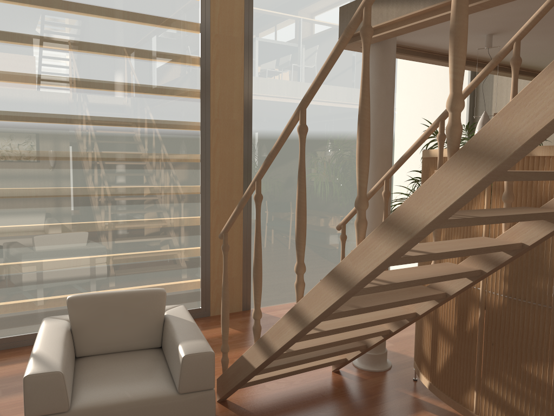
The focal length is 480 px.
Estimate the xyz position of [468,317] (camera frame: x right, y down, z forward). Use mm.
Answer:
(1092, 622, 2739)

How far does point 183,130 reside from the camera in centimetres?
452

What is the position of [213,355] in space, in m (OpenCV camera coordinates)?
(-0.33, 0.75, 2.46)

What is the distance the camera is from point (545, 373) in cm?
237

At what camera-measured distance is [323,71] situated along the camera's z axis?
79.4 inches

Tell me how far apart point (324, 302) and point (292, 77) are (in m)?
3.54

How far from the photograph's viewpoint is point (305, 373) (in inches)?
139

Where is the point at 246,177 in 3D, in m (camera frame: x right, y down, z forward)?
(-0.31, -0.31, 4.90)

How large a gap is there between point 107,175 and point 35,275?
102cm

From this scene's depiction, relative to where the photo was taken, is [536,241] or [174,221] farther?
[174,221]

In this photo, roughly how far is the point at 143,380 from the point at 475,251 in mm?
1772

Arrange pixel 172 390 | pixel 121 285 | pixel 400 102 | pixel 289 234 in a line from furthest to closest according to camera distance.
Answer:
1. pixel 400 102
2. pixel 289 234
3. pixel 121 285
4. pixel 172 390

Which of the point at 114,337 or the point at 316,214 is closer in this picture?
the point at 114,337

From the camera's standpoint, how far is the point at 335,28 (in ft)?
17.5

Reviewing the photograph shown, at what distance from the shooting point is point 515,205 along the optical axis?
245 centimetres

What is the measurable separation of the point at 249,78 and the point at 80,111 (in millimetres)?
1657

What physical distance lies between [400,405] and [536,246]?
1.39 m

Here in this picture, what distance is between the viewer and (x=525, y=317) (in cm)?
243

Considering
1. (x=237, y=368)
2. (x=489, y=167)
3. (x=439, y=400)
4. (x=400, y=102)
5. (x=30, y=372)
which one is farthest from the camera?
(x=400, y=102)

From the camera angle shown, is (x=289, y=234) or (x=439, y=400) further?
(x=289, y=234)

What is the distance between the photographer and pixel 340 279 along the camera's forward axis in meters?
1.95

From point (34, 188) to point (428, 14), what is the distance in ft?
10.6

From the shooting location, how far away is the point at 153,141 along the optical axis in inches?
173
